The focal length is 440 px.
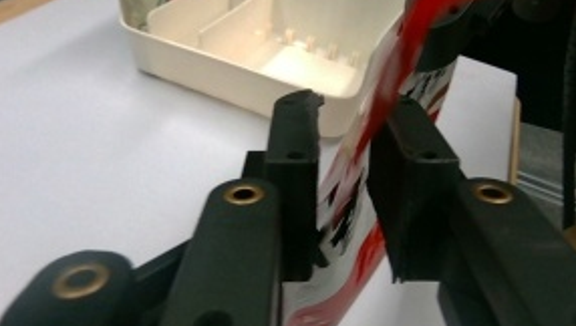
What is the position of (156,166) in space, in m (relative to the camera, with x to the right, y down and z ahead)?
(-0.097, 0.002, 0.332)

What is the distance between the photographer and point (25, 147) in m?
0.333

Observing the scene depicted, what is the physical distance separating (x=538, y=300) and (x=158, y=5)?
16.03 inches

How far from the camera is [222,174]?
33.2 cm

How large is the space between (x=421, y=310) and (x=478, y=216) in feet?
0.718

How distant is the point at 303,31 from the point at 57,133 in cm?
24.9

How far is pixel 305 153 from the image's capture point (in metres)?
0.085

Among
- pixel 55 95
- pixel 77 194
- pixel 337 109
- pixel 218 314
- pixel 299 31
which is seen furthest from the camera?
pixel 299 31

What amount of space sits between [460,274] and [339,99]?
10.34 inches

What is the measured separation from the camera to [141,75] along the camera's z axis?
41.1 centimetres

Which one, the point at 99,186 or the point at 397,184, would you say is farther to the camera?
the point at 99,186

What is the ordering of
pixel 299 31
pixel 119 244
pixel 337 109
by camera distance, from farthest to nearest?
pixel 299 31 > pixel 337 109 > pixel 119 244

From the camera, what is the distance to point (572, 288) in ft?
0.175

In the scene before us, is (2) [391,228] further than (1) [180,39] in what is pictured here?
No

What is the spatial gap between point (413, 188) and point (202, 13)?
0.391 meters

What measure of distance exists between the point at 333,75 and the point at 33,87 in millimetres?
270

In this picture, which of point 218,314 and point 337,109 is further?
point 337,109

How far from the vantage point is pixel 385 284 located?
277mm

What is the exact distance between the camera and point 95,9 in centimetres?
49.4

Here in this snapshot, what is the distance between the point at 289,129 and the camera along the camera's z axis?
9.4 centimetres

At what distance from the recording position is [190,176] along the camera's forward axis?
32.8cm

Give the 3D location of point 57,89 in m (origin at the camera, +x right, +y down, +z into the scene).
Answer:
(-0.198, -0.064, 0.385)

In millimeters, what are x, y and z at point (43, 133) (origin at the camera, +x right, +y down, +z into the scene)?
(-187, -23, 345)
